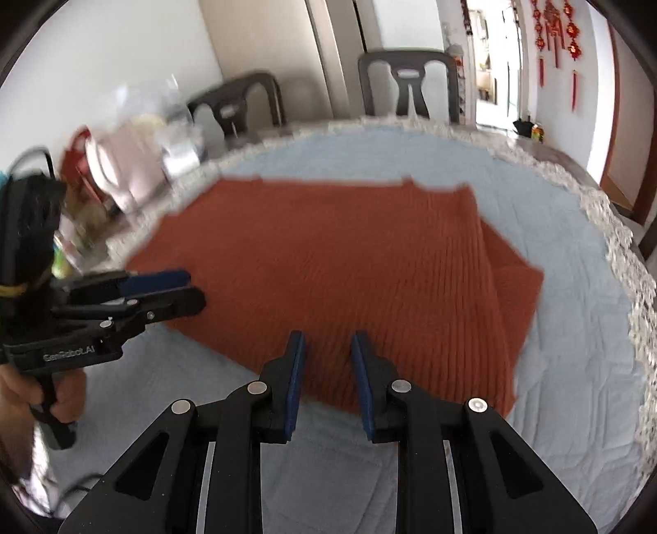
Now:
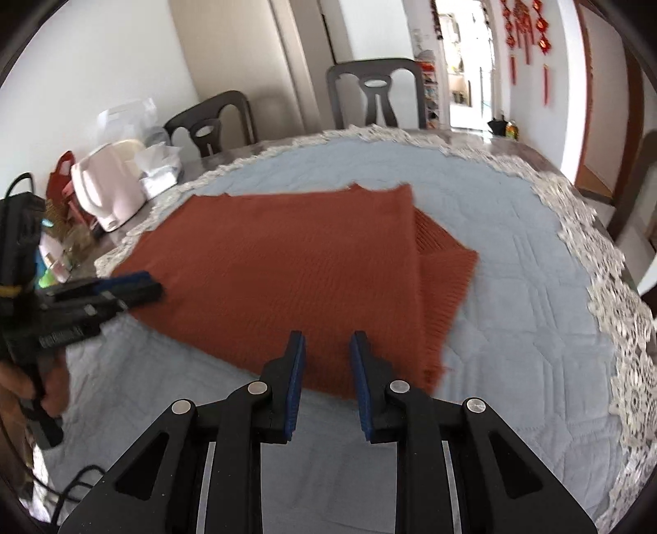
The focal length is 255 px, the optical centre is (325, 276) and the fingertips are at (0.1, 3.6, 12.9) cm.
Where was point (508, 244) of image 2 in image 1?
[564, 262]
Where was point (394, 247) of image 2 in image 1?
[461, 253]
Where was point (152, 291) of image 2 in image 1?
[174, 285]
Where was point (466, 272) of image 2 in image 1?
[533, 291]
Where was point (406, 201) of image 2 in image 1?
[470, 203]
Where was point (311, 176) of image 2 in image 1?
[351, 165]
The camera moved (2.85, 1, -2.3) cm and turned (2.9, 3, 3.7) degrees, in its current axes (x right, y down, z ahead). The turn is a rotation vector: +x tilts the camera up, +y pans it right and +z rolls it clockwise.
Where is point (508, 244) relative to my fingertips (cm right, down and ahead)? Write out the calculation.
Same point in image 1: (564, 262)
Lens distortion: too large to triangulate
Depth ≈ 16.0 cm
Right of the camera ≈ 14.3 cm
Down from the camera ≈ -2.6 cm
From the fingertips = (right, down, depth) - fingertips = (14.3, -2.6, 16.0) - (0.1, 3.6, 12.9) = (14.2, -6.2, 3.1) cm
Would closing now pinch that exact spot? no
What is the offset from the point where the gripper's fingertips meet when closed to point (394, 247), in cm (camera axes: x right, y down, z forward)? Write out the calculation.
Same point in image 1: (461, 253)
Lens distortion: too large to triangulate
Depth ≈ 15.8 cm
Right of the camera ≈ 4.4 cm
Down from the camera ≈ -1.9 cm
From the fingertips = (right, down, depth) - fingertips = (4.4, -1.9, 15.8) - (0.1, 3.6, 12.9) = (4.3, -5.5, 2.9) cm
Would closing now pinch that exact spot? no
